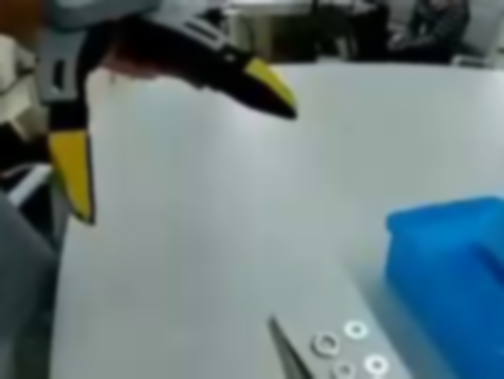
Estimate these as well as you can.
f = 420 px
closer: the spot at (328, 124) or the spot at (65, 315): The spot at (65, 315)
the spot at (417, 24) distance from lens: 212.8 centimetres
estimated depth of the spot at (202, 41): 26.7 centimetres
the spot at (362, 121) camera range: 58.7 centimetres
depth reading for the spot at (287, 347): 25.6 centimetres
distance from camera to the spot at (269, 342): 25.9 centimetres
